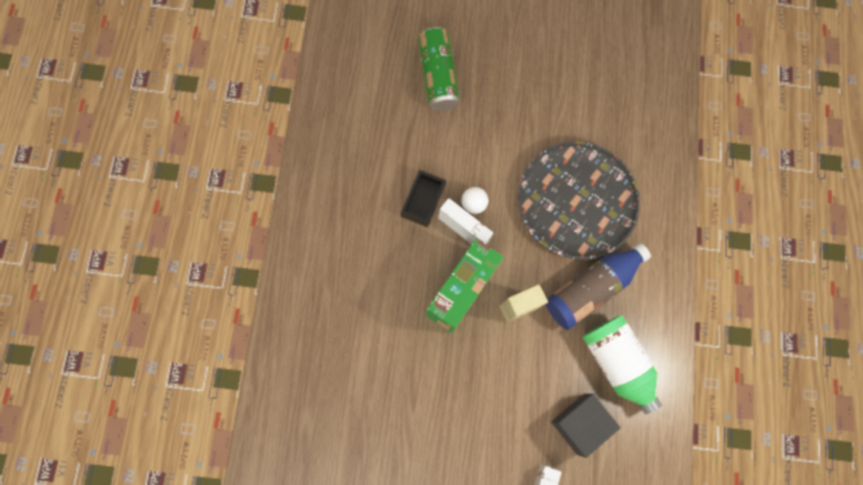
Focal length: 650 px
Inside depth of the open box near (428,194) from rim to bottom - 2 cm
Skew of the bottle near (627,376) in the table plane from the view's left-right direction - 61 deg
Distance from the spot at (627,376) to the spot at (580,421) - 10 cm
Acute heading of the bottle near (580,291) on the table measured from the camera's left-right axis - 35 deg
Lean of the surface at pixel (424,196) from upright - 90 deg
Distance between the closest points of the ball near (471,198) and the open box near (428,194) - 3 cm
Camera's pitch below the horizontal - 76 deg
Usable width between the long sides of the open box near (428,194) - 4 cm
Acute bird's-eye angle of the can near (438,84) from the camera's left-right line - 82 deg
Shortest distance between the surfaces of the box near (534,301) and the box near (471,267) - 4 cm
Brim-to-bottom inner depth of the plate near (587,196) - 2 cm
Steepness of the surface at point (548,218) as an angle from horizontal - 0 deg
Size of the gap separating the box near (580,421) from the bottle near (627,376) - 3 cm
